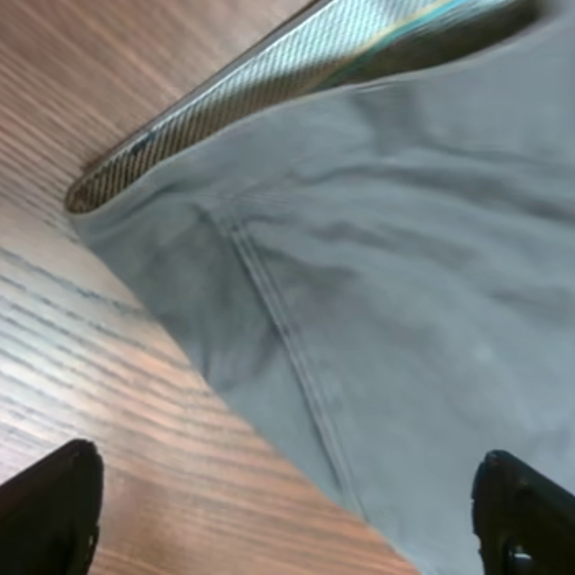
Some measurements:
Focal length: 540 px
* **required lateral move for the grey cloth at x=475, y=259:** right
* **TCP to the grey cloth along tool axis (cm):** 13.3
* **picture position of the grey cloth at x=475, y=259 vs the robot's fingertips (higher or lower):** higher
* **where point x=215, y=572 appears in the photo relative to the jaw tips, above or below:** below
